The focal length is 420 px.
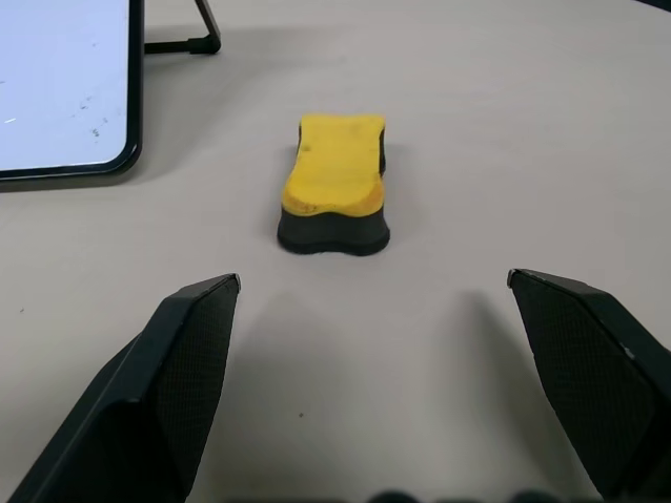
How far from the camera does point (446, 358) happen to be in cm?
10.6

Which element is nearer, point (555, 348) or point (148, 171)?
point (555, 348)

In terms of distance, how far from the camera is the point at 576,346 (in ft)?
0.244

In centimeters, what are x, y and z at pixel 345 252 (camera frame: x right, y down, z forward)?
(0.3, 0.0, 13.4)

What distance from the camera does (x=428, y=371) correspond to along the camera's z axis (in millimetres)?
104

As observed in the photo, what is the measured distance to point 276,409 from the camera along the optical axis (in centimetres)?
9.6

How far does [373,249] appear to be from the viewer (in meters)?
0.134

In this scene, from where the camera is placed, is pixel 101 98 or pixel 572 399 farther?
pixel 101 98

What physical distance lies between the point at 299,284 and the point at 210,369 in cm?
4.8

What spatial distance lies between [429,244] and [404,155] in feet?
0.166

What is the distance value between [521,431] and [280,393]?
55 mm

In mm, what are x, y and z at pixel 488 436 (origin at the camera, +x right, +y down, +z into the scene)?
(34, 41, 91)

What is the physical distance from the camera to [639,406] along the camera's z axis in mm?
60

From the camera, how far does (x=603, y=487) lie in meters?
0.068

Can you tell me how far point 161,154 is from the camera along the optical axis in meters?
0.183

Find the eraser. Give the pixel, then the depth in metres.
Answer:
(336, 183), 0.130 metres
